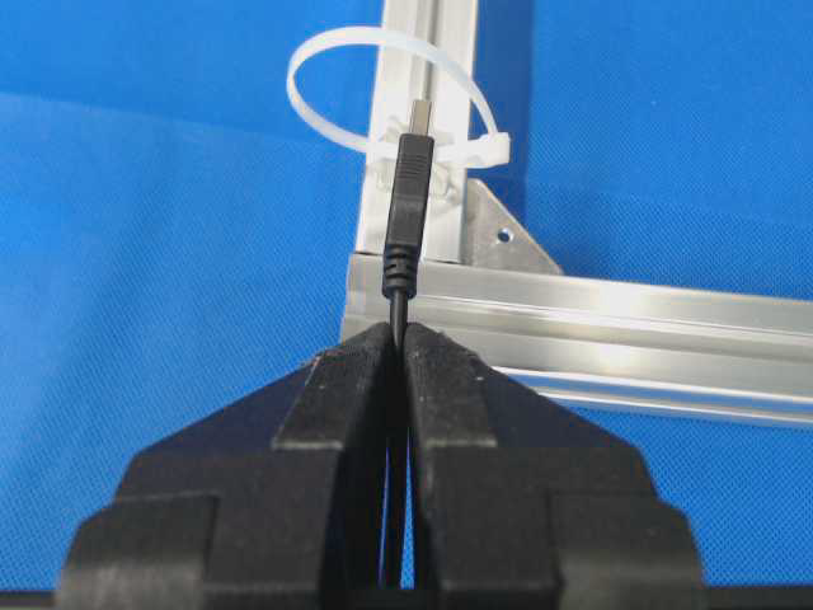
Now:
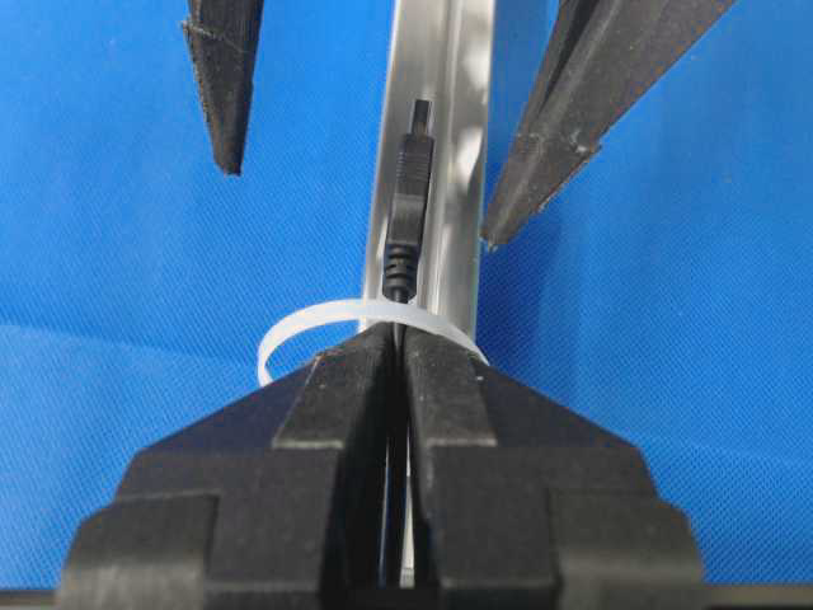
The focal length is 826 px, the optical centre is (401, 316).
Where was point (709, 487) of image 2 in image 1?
[666, 236]
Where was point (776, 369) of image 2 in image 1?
[727, 147]
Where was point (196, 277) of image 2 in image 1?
[229, 70]
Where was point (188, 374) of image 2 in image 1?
[224, 143]
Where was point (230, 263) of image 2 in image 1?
[258, 60]
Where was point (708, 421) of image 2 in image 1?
[666, 186]
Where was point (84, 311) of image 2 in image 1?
[136, 95]
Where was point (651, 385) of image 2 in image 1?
[617, 158]
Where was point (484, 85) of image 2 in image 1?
out of view
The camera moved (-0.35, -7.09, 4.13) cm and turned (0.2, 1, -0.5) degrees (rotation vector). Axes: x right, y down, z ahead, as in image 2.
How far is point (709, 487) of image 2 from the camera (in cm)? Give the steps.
In image 1: (666, 236)
Lens distortion: small
Corrected for the turn = (666, 236) rotated by (-0.2, -1, 0.5) degrees = (651, 242)
Parallax in y = 242 - 487 = -245 px
Pixels from centre = 242 - 316 = -74 px
Depth = (focal length * move down - pixels from centre * move ahead) / parallax = (826 * (-7.09) - (-74) * 4.13) / (-245) = (-5856.34 - (-305.62)) / (-245) = -5550.72 / (-245) = 22.7 cm
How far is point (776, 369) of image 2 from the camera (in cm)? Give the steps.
In image 1: (727, 147)
Lens distortion: small
Corrected for the turn = (727, 147) rotated by (-0.2, -1, 0.5) degrees = (712, 154)
Parallax in y = 154 - 369 = -215 px
Pixels from centre = 154 - 316 = -162 px
Depth = (focal length * move down - pixels from centre * move ahead) / parallax = (826 * (-7.09) - (-162) * 4.13) / (-215) = (-5856.34 - (-669.06)) / (-215) = -5187.28 / (-215) = 24.1 cm
